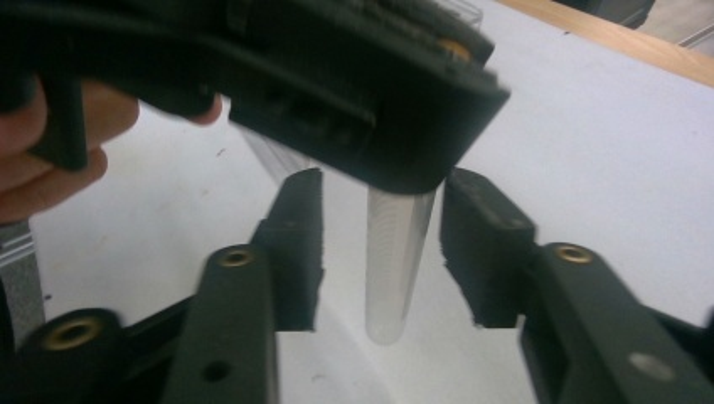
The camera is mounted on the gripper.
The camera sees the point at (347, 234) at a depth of 22.7 centimetres.
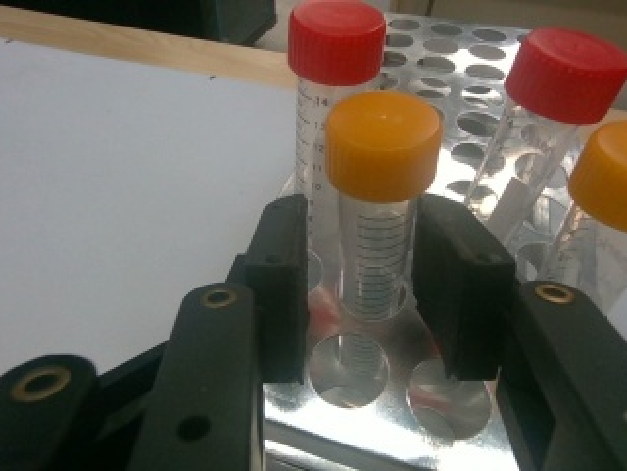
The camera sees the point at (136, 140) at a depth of 28.6 centimetres.
